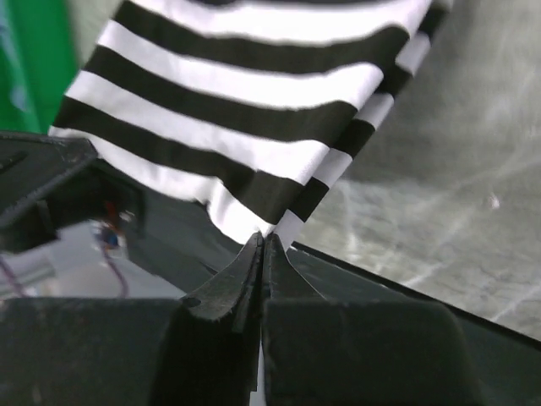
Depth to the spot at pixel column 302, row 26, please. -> 18.5 cm
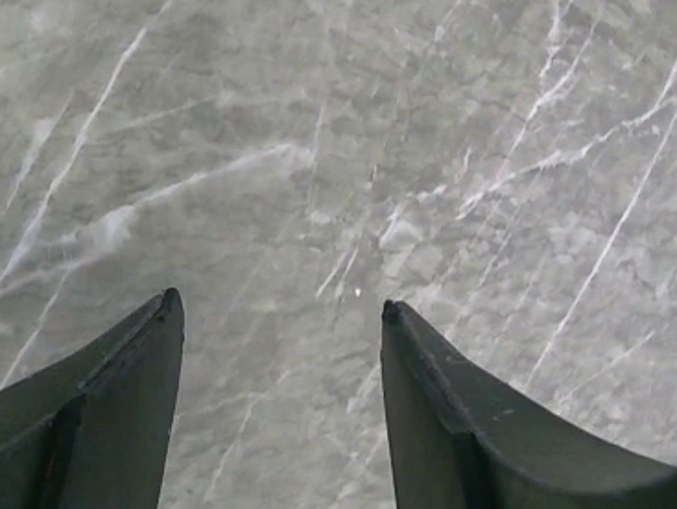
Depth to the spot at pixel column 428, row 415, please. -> 9.3 cm
